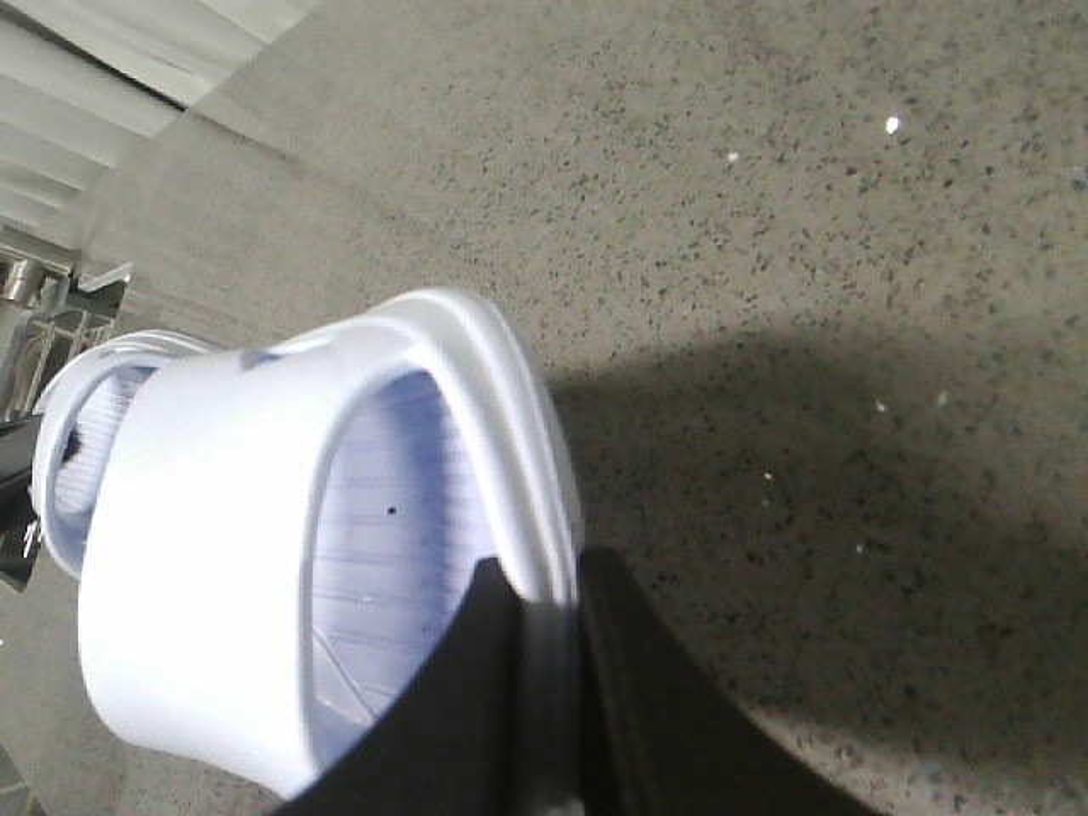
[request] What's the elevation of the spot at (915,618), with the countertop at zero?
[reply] approximately 0.0cm
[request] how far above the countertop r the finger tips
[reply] approximately 12.2cm
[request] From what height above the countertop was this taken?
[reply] approximately 20.6cm
